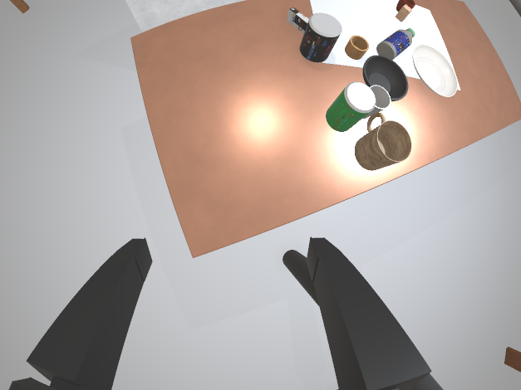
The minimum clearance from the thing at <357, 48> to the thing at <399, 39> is 1.6 inches.
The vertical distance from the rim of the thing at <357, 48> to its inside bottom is 1.5 inches.
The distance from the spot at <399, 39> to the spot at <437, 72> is 7.0 inches.
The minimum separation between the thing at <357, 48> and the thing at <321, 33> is 1.9 inches.
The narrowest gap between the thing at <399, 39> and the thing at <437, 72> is 0.7 inches.
